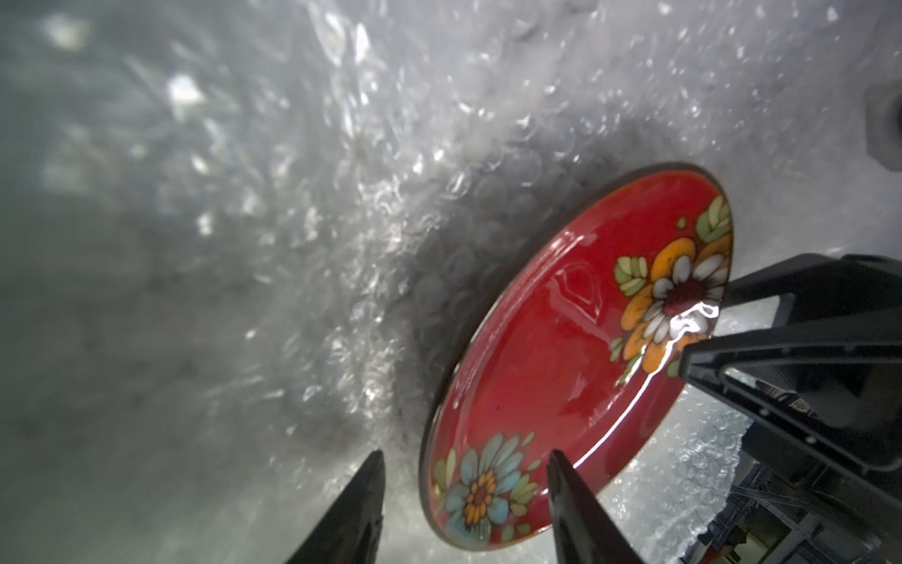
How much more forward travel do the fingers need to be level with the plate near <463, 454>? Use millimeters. 12
